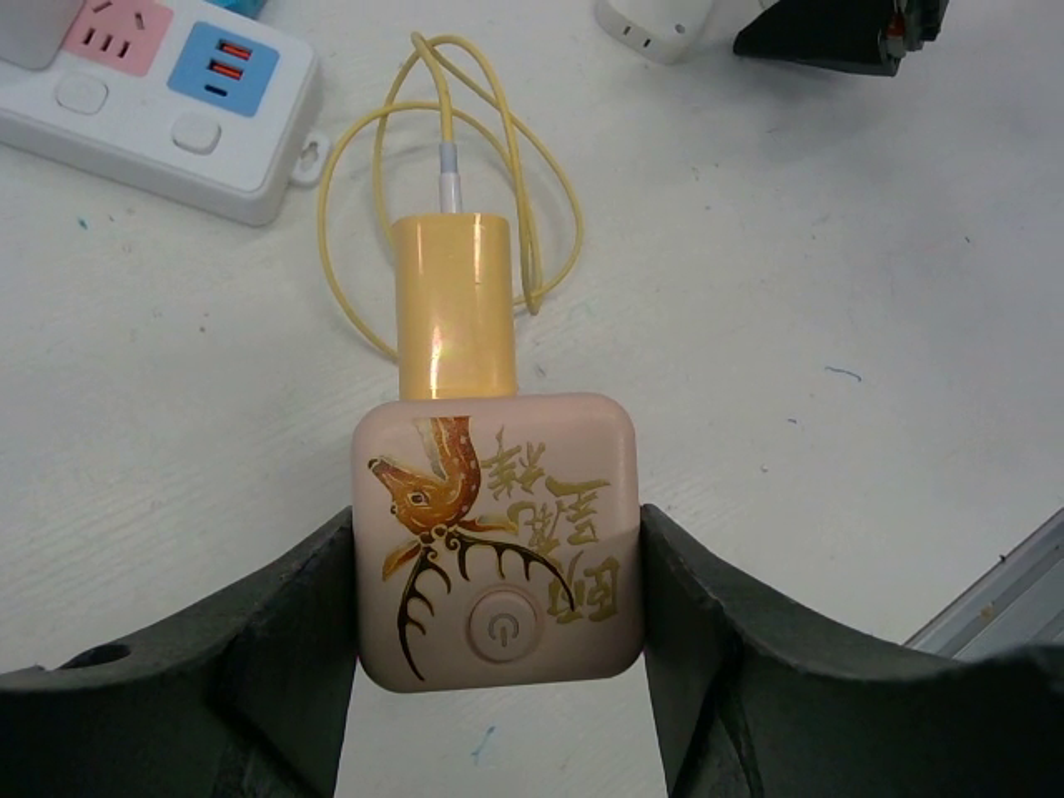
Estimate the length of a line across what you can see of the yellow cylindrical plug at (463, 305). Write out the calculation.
Physical size ~ 2.4 cm
Edges: (398, 308), (511, 303)
Size in the image = sqrt((511 - 398)**2 + (308 - 303)**2) = 113 px
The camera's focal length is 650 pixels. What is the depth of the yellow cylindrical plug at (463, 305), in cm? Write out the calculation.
Depth = focal length * physical size / size in the image = 650 * 2.4 / 113 = 13.8 cm
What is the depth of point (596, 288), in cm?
32.0
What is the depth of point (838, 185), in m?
0.375
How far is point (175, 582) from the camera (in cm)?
24.7
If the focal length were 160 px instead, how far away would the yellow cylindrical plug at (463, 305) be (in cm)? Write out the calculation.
Depth = focal length * physical size / size in the image = 160 * 2.4 / 113 = 3.4 cm
